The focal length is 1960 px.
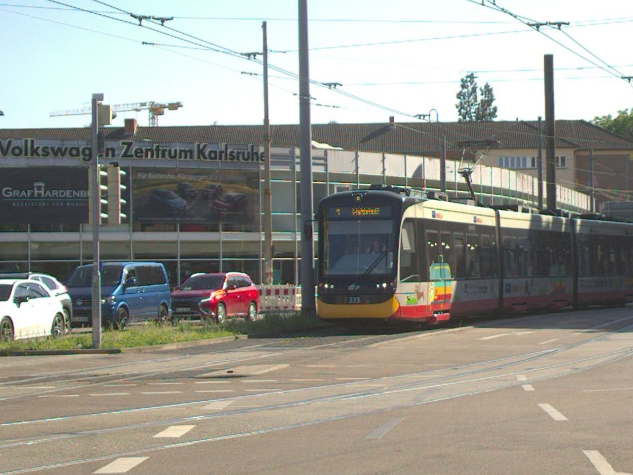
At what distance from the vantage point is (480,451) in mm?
15215

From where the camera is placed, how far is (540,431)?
54.9 ft

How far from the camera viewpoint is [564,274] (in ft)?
211

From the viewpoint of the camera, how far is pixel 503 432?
54.7 feet

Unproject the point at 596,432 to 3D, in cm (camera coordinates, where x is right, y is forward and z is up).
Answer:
(237, 1654, -165)

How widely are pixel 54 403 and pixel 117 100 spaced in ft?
50.7

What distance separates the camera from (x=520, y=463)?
14.4m

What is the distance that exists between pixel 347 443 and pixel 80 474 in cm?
267

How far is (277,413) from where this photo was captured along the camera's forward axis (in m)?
20.1

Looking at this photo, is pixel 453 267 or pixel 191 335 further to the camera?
pixel 453 267

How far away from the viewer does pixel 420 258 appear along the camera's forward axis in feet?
154

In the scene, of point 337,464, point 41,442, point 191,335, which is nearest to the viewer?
point 337,464

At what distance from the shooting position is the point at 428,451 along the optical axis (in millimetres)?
15280

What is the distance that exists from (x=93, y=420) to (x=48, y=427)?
0.83m

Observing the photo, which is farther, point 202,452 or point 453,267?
point 453,267

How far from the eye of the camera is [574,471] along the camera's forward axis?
14.1m

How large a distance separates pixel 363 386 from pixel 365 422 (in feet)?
20.1

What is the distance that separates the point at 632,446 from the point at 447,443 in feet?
4.92

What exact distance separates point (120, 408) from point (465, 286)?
98.6ft

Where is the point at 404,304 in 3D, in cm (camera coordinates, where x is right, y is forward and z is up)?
(209, 4625, -158)

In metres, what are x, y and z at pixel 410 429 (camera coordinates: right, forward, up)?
(0.84, 17.38, -1.70)

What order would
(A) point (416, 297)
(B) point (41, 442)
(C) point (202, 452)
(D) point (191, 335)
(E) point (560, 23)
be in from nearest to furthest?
(C) point (202, 452) → (B) point (41, 442) → (E) point (560, 23) → (D) point (191, 335) → (A) point (416, 297)

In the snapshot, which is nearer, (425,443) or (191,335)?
(425,443)
